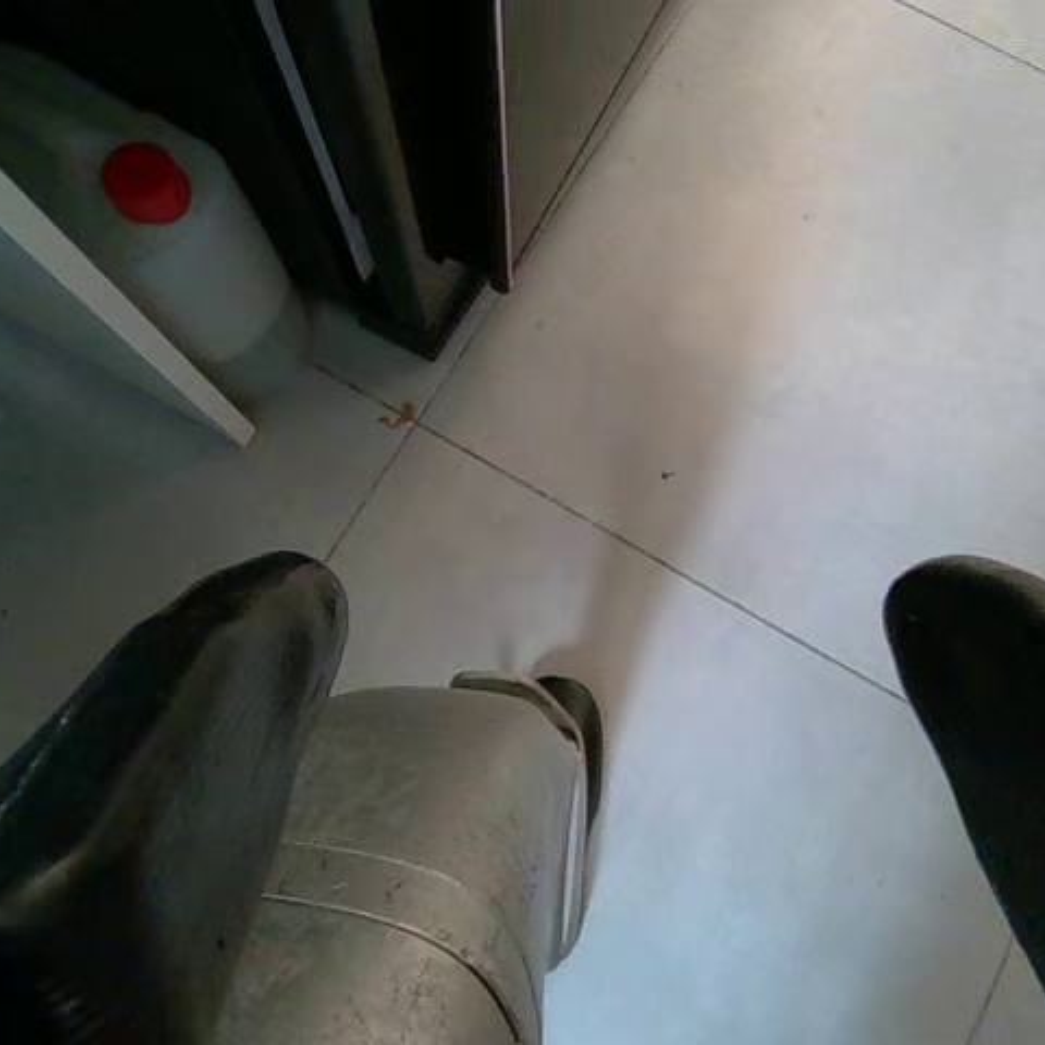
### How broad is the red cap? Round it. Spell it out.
Four centimetres.

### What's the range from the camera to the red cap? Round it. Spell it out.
Forty-eight centimetres.

